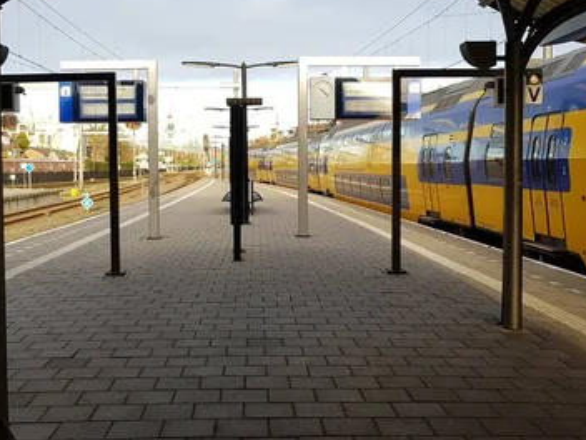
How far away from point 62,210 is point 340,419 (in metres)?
27.4

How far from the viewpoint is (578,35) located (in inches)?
273

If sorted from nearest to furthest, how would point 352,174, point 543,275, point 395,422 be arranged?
point 395,422
point 543,275
point 352,174

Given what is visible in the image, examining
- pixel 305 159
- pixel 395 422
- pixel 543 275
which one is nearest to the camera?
pixel 395 422

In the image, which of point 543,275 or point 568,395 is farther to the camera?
point 543,275

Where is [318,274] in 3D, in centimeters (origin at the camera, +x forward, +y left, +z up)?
(948, -36, -78)

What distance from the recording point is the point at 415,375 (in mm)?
4950

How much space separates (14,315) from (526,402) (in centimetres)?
510

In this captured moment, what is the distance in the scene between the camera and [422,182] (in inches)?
642

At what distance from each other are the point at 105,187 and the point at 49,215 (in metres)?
21.7

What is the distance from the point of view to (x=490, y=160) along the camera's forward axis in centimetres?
1198

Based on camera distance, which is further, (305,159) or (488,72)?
(305,159)

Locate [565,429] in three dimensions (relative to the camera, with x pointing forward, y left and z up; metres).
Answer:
(4.02, -1.62, -1.25)

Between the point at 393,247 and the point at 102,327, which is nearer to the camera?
the point at 102,327

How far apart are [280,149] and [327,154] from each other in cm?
1652

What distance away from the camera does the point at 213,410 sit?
13.8 feet

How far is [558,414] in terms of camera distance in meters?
4.24

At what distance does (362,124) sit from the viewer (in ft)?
78.9

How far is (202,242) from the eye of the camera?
43.9 feet

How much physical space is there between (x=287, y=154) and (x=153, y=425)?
38.8 metres

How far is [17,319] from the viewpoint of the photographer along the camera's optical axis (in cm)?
662

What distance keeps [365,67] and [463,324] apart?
28.5 feet

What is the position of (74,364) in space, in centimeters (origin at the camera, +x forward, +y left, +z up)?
(510, 175, -115)
